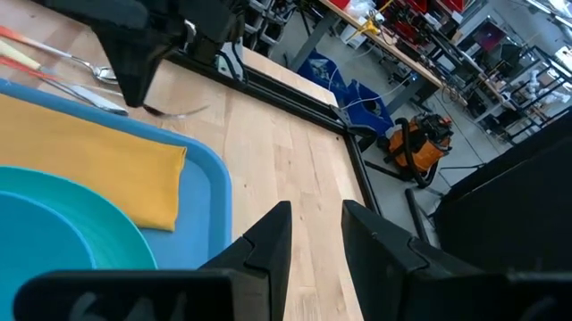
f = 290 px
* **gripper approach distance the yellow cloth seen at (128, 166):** 0.214 m
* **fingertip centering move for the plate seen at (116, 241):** 0.171 m left, then 0.108 m down
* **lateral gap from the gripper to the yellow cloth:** 0.197 m left
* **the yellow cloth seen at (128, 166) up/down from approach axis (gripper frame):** 0.066 m down
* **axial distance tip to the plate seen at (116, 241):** 0.128 m
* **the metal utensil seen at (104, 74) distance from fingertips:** 0.411 m
